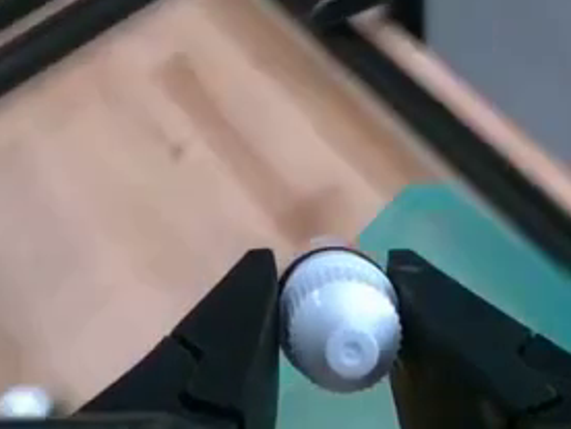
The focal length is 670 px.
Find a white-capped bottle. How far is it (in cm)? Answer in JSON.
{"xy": [338, 313], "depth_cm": 8.7}
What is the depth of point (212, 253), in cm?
36.4
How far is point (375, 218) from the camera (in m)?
0.360
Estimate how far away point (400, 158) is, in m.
0.375
